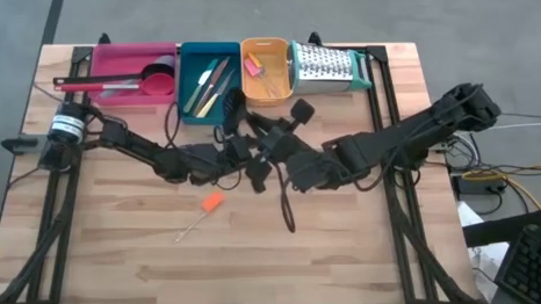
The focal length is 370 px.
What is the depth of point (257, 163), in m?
0.730
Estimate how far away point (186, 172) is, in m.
0.784
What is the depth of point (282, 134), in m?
0.667
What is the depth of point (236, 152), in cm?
75.5
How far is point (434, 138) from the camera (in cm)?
79.7
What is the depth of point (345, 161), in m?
0.665
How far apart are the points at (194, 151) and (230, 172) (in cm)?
11.6
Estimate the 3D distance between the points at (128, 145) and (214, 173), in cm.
19.7
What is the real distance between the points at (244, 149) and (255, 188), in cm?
9.6
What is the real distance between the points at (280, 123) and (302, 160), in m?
0.129
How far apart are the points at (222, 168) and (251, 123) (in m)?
0.120
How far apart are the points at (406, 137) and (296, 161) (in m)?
0.203
